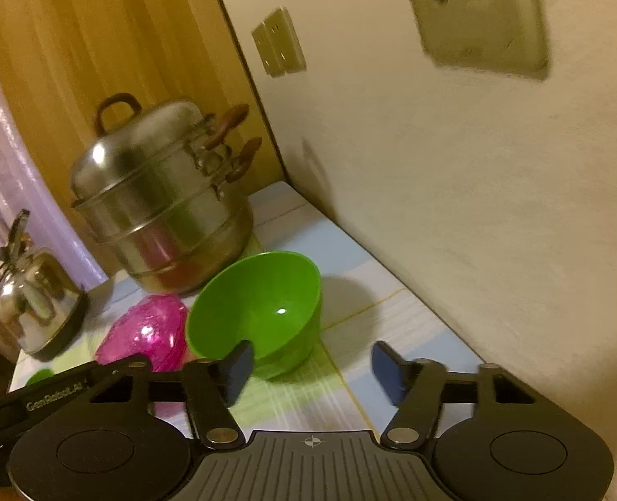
Prompt: What's the camera depth reading for the spot at pixel 110,75?
Response: ~45cm

Prompt: What's the camera depth reading for the spot at pixel 145,133?
Response: ~35cm

Prompt: What's the camera depth reading for the spot at pixel 445,376?
Response: ~8cm

Prompt: What's the camera depth reading for the spot at pixel 118,212?
Response: ~37cm

